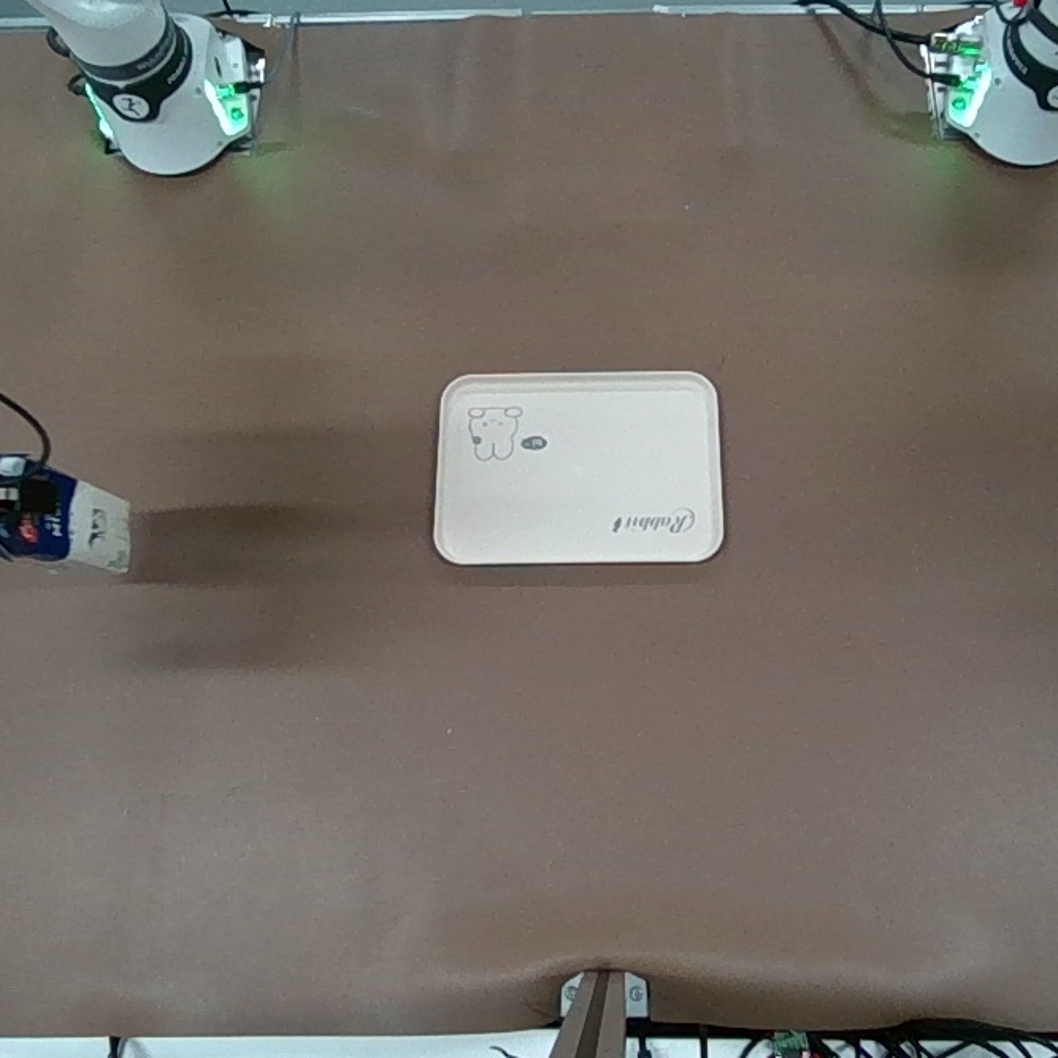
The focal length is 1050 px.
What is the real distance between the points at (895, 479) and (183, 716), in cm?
77.9
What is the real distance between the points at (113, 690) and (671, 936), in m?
0.608
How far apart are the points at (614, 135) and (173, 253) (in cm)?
54.9
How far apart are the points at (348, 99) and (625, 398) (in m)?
0.541
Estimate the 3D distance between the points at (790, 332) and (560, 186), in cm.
32.5
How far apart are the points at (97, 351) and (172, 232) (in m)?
0.173
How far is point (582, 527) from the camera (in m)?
1.111
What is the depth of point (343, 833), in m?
1.012
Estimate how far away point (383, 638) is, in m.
1.081
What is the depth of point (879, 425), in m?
1.151
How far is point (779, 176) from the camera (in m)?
1.268
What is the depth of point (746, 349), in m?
1.186
